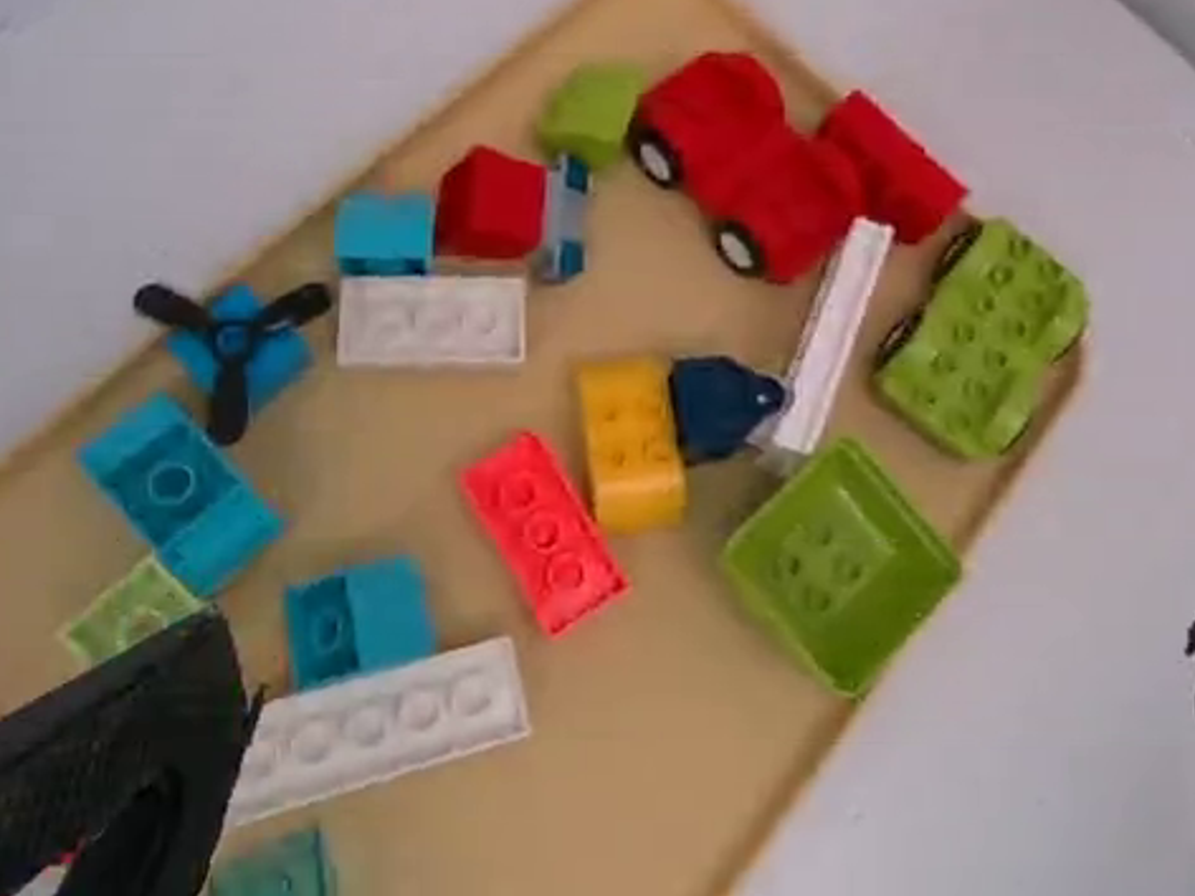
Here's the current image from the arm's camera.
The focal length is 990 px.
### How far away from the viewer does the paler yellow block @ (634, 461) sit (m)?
0.348 m

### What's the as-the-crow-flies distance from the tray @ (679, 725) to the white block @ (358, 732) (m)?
0.106 m

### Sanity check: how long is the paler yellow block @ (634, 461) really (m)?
0.061 m

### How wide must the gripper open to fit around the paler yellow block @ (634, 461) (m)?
0.031 m

